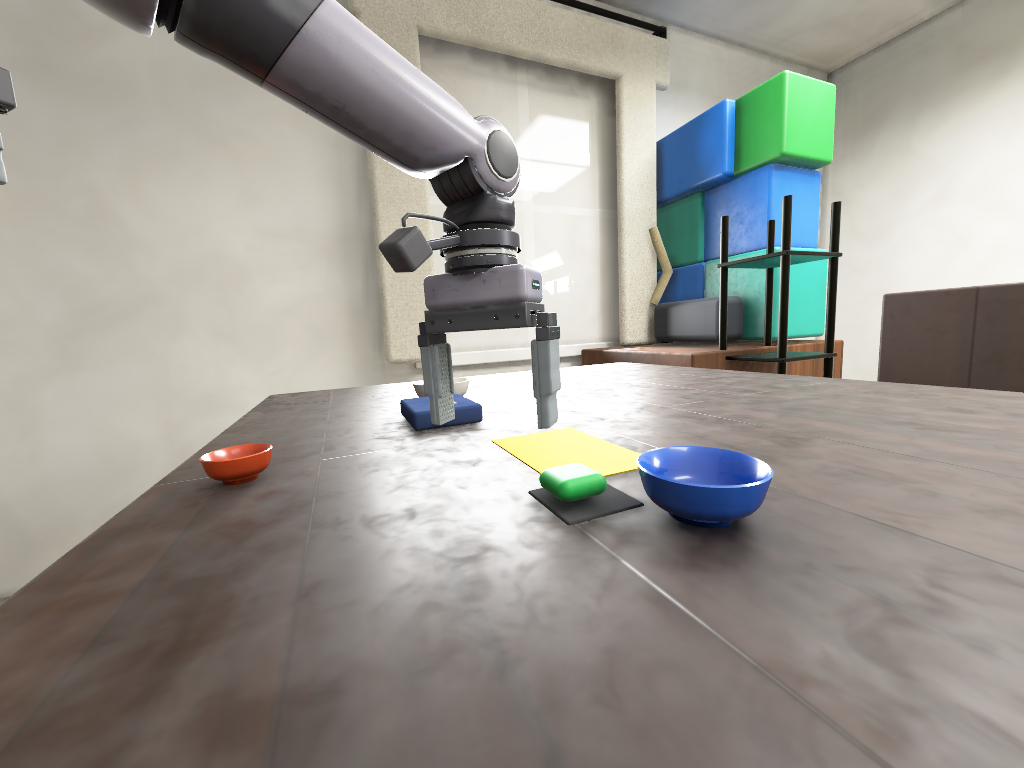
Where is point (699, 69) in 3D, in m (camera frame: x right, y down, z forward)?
(1.193, -2.001, 2.561)

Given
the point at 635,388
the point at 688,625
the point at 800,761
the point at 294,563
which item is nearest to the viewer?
the point at 800,761

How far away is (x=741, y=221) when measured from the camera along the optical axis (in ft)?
6.472

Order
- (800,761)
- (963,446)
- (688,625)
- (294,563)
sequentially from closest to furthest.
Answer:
(800,761)
(688,625)
(294,563)
(963,446)

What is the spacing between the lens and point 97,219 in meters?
1.529

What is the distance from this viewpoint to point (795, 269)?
184.8cm

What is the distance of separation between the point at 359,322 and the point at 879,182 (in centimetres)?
358.5

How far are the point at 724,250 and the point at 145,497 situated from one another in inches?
73.38

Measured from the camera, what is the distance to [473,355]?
2121mm

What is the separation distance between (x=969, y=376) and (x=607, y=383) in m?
1.024

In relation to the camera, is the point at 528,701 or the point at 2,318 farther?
the point at 2,318

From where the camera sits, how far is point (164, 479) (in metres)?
0.444

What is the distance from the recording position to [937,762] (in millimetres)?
127

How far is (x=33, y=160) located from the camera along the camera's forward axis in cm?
144.7

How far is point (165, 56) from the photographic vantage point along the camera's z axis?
1559 mm

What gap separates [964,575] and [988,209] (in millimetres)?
3515

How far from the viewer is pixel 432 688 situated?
0.163 meters

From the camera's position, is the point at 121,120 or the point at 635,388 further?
the point at 121,120

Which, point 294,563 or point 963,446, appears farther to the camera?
point 963,446

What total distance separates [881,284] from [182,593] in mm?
3929

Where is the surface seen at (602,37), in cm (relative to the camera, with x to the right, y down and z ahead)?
(46.7, -178.8, 207.8)

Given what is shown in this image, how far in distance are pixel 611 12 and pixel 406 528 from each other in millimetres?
2835

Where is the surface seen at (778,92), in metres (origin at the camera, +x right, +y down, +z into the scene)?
(1.151, -1.259, 1.739)
